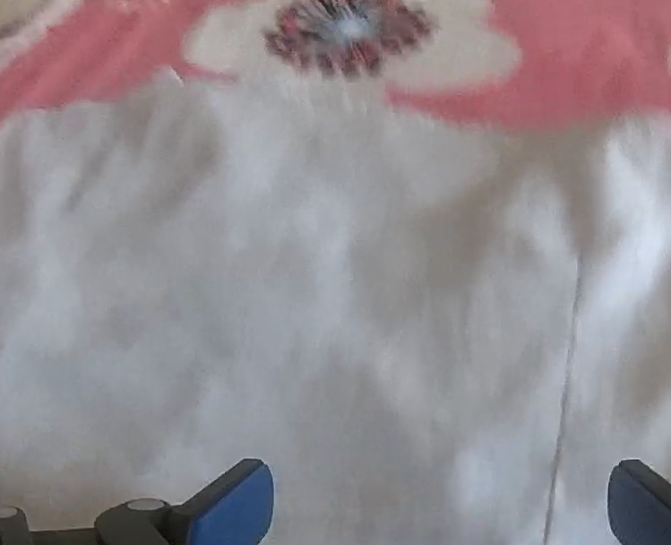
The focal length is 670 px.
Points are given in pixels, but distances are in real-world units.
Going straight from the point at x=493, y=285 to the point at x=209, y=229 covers 0.12 m.
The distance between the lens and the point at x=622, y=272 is 0.22 m.
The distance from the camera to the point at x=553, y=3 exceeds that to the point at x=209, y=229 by 0.19 m.
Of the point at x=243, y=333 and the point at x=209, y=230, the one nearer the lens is the point at x=243, y=333.
